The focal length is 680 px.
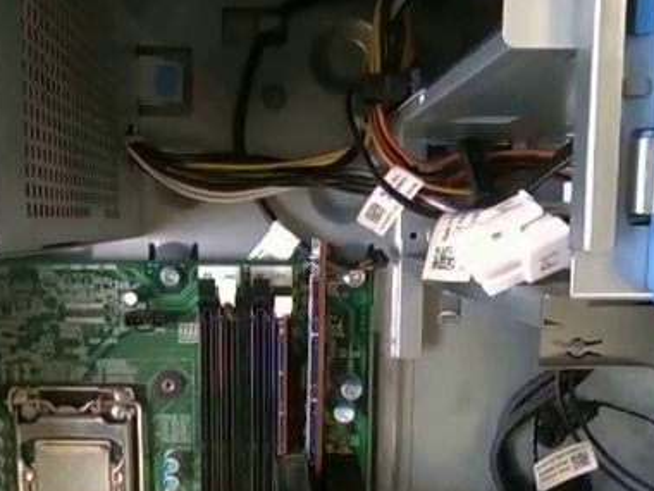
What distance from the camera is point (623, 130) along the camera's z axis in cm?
12.6

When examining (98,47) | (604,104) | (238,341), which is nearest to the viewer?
(604,104)

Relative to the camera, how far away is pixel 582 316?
234 mm

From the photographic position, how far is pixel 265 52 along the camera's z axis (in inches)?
10.75

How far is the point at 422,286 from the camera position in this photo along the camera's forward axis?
278mm

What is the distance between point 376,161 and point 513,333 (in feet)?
0.329

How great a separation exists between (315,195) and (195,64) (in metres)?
0.070

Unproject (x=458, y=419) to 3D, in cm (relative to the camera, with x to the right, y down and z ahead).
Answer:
(5.6, 7.5, 29.4)

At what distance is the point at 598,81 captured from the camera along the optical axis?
0.121m

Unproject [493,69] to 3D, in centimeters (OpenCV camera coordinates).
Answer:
(3.3, -3.5, 14.3)

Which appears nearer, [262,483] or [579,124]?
[579,124]

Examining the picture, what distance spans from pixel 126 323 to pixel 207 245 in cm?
4.5

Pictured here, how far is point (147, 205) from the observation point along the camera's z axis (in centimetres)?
26.9

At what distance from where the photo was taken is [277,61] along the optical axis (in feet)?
0.898

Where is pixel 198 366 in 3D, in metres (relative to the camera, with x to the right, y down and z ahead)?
(-0.051, 0.048, 0.263)

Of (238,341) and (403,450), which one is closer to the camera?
(238,341)

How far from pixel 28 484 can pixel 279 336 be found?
11.7 cm

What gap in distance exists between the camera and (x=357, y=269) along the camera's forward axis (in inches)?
10.50

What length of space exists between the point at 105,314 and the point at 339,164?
109 mm

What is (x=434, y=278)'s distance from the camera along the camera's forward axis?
169 millimetres

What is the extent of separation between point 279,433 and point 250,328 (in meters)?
0.043

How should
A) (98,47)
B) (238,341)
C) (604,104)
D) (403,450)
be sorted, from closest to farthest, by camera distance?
(604,104) → (98,47) → (238,341) → (403,450)
